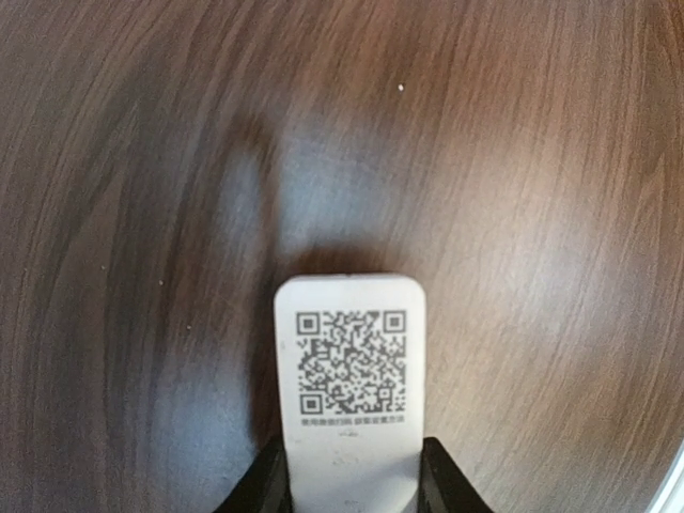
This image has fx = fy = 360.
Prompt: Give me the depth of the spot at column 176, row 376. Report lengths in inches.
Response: 3.9

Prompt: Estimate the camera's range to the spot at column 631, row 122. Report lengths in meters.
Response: 0.105

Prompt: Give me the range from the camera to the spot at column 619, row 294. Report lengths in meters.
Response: 0.107

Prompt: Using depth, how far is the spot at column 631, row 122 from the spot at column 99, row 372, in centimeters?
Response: 21.5

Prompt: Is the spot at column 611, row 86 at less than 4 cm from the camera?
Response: no

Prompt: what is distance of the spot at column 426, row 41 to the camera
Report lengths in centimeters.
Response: 9.9

